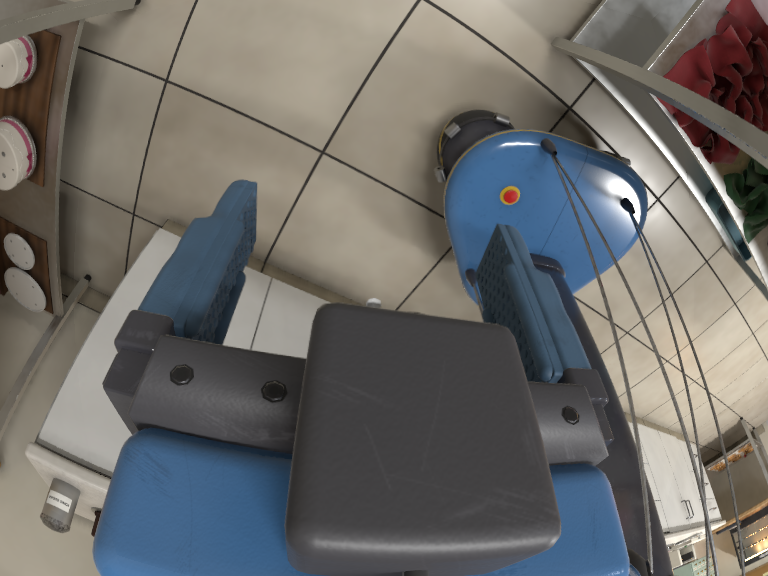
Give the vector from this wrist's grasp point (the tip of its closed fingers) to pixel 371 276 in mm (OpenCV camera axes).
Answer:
(-39, -16, 1195)

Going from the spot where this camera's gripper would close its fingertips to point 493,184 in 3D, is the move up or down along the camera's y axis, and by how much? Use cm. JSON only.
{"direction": "up", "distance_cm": 20.4}

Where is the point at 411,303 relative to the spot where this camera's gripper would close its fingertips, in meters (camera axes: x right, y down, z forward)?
(0.104, 0.080, 1.281)

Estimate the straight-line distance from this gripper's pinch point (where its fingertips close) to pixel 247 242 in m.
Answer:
0.050

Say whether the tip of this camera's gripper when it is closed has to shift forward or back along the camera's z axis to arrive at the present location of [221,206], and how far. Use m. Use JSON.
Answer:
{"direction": "back", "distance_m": 0.033}

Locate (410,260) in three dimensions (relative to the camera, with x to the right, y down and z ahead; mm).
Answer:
(88, -91, 1306)

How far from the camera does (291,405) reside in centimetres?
6.6

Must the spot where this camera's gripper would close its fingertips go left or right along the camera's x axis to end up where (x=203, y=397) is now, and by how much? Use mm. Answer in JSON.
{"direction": "left", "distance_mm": 28}

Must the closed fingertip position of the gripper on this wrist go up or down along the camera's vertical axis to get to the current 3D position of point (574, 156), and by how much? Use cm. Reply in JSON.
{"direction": "up", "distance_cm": 26.7}

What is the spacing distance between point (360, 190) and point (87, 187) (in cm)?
96.4

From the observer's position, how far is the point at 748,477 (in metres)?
2.630

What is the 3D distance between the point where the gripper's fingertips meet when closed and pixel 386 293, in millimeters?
1249

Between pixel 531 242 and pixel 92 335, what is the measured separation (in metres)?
1.089

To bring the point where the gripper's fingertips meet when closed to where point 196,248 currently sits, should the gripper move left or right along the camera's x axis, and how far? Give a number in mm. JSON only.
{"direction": "left", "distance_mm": 50}

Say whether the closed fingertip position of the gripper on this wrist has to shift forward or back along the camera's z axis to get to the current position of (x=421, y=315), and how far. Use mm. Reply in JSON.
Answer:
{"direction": "back", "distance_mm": 98}

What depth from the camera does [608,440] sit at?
8.4 cm

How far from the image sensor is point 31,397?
37.95 inches

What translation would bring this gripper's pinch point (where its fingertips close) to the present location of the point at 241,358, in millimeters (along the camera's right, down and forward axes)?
(-23, 37, -86)

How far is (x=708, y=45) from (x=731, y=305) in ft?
5.514

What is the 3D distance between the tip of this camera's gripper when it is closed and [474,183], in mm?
727
